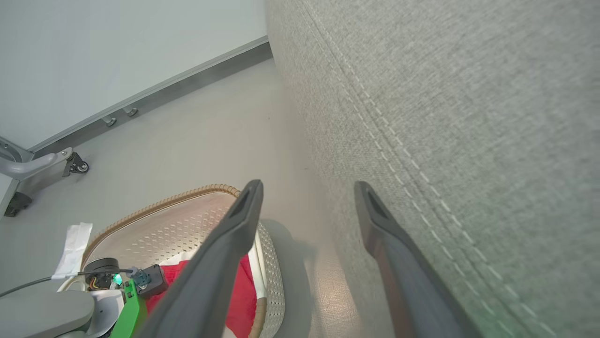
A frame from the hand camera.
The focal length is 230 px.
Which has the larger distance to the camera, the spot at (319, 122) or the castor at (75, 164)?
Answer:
The castor at (75, 164), by depth.
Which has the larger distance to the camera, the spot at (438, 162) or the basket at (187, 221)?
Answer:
The basket at (187, 221), by depth.
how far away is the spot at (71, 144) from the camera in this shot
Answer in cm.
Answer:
Approximately 79.6 centimeters.
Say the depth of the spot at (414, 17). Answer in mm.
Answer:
Depth: 110 millimeters.
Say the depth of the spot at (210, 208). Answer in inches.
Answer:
It's roughly 15.1 inches from the lens.
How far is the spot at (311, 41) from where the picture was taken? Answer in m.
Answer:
It's roughly 0.165 meters from the lens.
